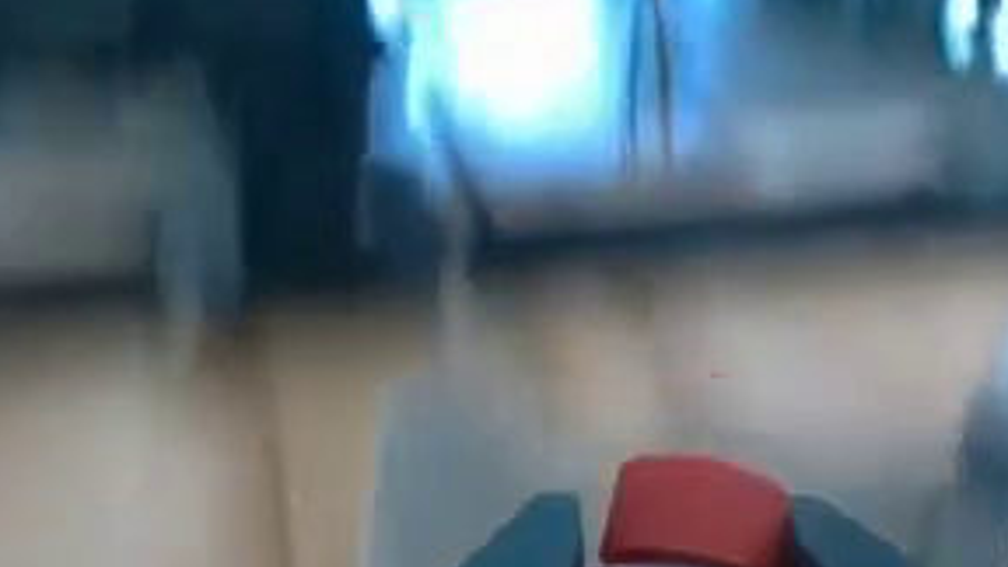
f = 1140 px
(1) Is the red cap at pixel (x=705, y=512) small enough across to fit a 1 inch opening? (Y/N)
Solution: Y
